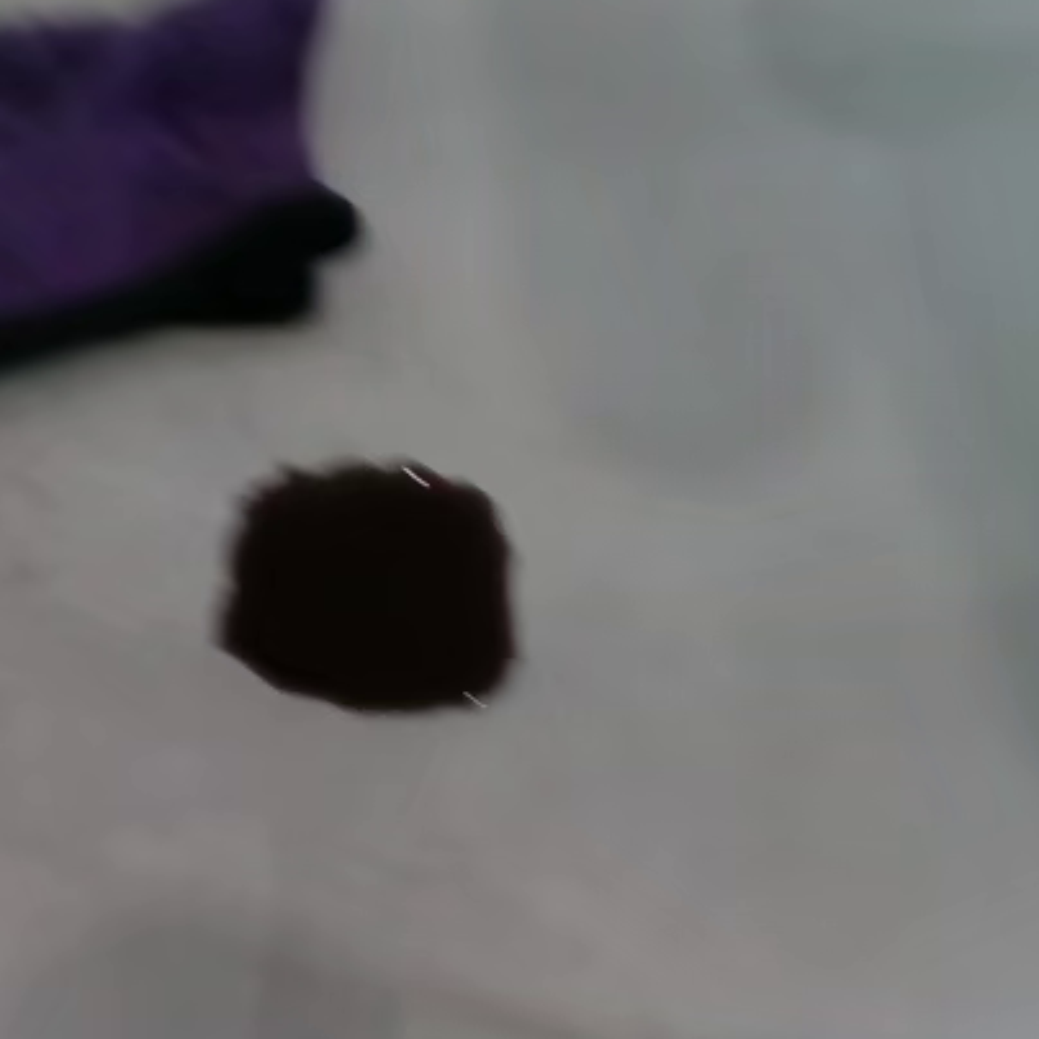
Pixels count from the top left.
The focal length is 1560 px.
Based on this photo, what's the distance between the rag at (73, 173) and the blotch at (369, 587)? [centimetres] 12.6 cm.
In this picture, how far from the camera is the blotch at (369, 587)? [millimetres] 341 mm.
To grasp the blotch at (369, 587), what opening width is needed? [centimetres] 6.2 cm.
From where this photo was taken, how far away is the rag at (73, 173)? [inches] 14.9 in.
